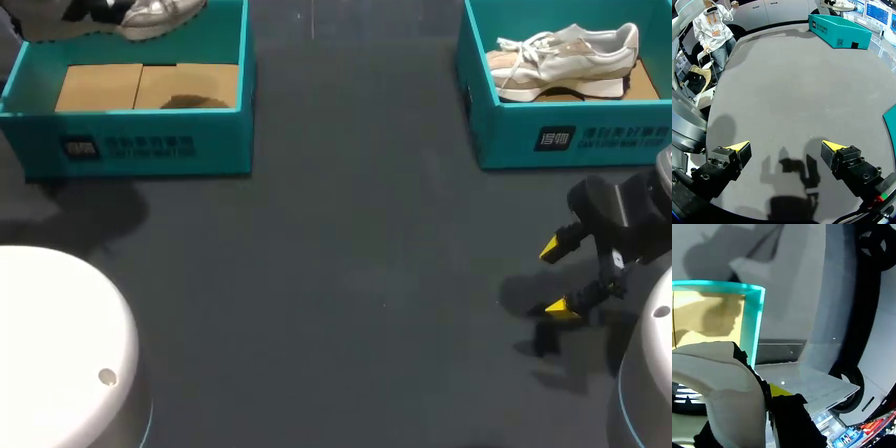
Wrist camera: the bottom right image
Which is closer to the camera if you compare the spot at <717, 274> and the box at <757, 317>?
the box at <757, 317>
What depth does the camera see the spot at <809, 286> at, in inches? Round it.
17 inches
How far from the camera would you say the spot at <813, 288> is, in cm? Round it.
43 centimetres
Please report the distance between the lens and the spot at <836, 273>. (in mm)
1404 millimetres
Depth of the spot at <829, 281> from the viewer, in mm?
1389 millimetres
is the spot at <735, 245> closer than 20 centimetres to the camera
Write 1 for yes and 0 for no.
0
